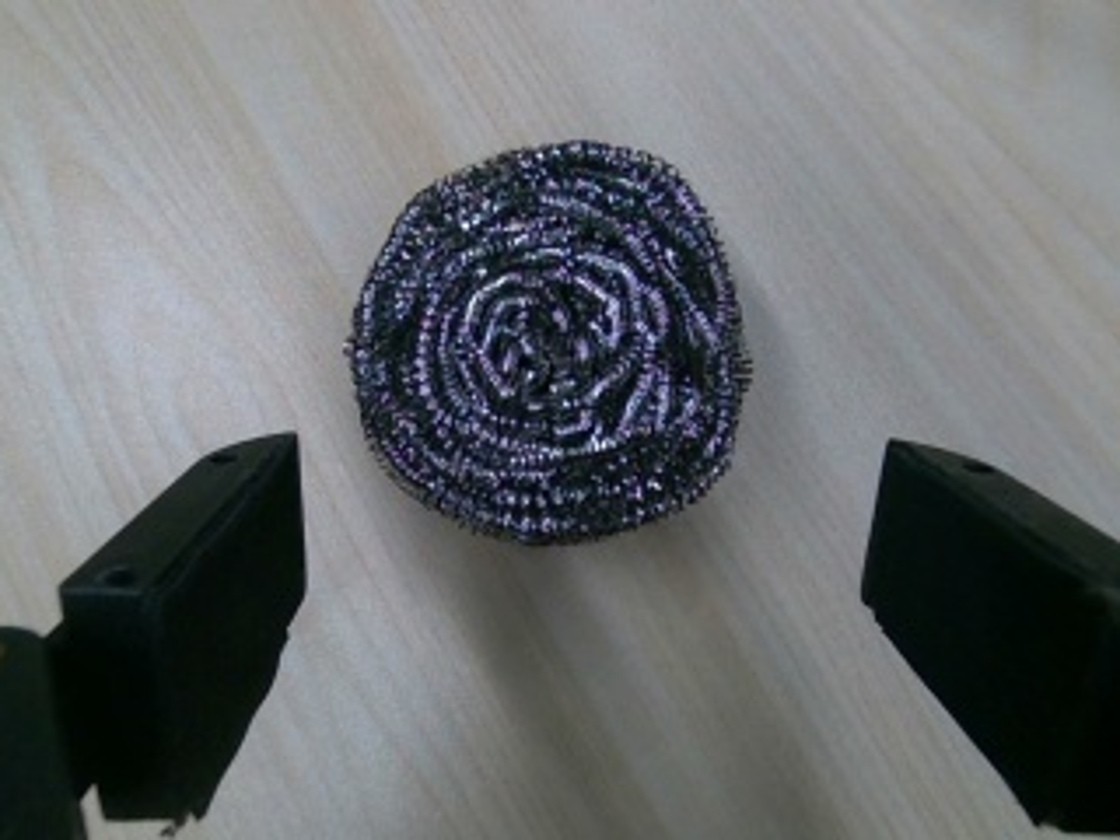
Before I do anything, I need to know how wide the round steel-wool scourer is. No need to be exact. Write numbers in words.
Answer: Fifty-five millimetres
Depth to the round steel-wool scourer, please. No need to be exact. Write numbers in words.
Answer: One hundred two millimetres
